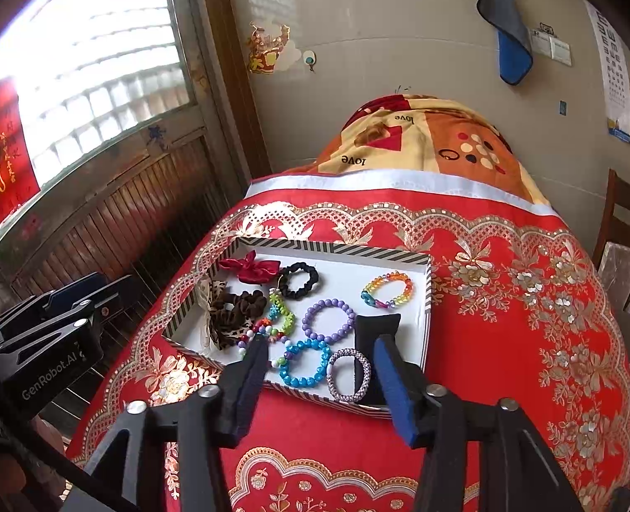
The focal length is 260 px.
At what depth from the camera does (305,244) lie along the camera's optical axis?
41.0 cm

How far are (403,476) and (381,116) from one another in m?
0.756

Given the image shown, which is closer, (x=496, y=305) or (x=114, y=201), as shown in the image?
(x=496, y=305)

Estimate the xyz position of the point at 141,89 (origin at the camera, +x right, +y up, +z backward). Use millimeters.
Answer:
(-409, 407, -408)

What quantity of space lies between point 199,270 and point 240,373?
0.423m

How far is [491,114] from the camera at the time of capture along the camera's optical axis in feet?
1.763

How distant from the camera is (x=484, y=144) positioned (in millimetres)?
499

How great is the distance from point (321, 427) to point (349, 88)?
31.89 inches

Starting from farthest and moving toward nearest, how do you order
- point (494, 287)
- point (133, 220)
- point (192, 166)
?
point (192, 166) > point (133, 220) > point (494, 287)

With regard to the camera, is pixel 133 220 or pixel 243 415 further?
pixel 133 220

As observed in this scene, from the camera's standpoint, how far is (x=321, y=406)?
0.237 metres

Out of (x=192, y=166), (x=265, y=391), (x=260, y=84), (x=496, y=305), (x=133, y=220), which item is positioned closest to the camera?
(x=265, y=391)

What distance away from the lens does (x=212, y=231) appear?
55.0 centimetres

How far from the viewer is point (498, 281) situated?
12.59 inches

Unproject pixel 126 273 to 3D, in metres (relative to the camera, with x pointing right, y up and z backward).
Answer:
(-0.419, -0.030, -0.456)

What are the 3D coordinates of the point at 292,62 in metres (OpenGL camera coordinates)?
(-0.072, 0.607, -0.632)

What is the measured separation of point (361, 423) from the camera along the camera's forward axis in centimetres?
21.5

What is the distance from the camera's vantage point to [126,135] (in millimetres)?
401

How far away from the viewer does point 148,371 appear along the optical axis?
0.294 metres

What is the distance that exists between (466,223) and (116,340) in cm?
75.1

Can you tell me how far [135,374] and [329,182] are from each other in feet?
1.661

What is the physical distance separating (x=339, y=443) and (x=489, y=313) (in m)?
0.255

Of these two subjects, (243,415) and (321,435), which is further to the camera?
(321,435)
